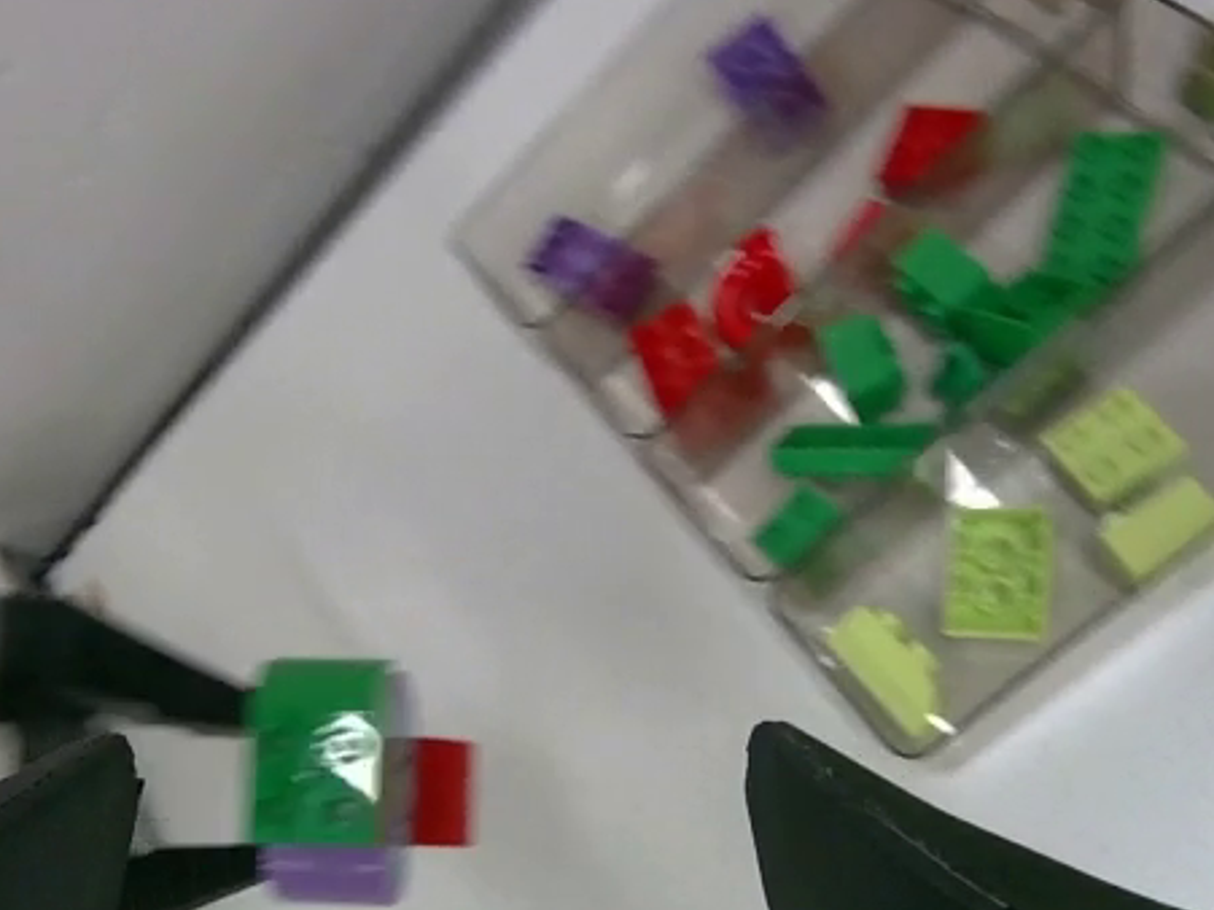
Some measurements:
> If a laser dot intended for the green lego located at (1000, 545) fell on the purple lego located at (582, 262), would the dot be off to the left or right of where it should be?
Left.
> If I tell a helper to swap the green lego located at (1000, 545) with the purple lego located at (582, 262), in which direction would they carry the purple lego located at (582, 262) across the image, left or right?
Right.
